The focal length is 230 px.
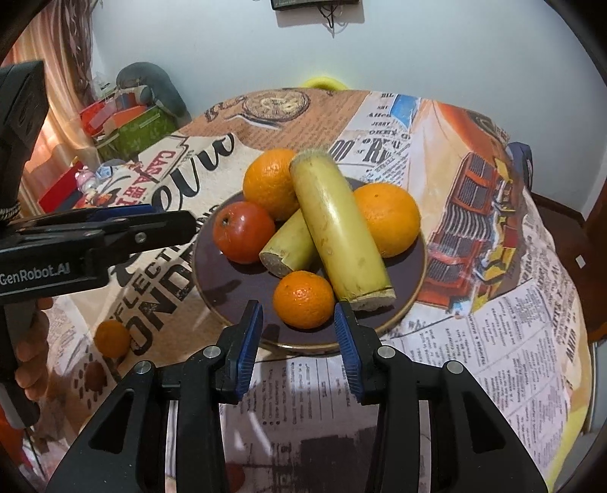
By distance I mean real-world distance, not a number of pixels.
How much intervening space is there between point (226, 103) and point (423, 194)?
425 millimetres

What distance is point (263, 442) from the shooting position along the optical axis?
0.339ft

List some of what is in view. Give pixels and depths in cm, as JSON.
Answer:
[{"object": "small orange", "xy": [304, 300], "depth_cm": 13.1}, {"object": "printed cloth", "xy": [493, 303], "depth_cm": 13.2}, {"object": "dark plate", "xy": [235, 296], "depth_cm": 16.6}, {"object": "red fruit", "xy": [243, 237], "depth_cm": 16.1}]

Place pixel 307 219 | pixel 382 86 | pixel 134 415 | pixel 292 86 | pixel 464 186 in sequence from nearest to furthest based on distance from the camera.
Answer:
pixel 134 415
pixel 307 219
pixel 464 186
pixel 382 86
pixel 292 86

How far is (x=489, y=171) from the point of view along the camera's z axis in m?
0.224

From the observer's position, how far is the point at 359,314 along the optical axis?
0.475 ft

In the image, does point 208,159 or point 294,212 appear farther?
point 208,159

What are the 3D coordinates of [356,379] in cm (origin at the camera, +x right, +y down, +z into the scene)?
(2.1, 4.5, 7.2)

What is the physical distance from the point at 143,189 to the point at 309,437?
36.9 cm

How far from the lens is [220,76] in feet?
3.311

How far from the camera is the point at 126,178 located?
1.001ft

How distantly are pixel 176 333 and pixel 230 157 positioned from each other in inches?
10.14

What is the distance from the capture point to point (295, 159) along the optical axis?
0.154 meters

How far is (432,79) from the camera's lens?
74.9 cm

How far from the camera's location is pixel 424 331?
135mm

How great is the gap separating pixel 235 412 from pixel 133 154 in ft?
4.772

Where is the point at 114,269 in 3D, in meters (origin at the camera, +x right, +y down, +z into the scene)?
(-0.212, 0.022, 0.212)

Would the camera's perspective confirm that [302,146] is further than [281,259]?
Yes
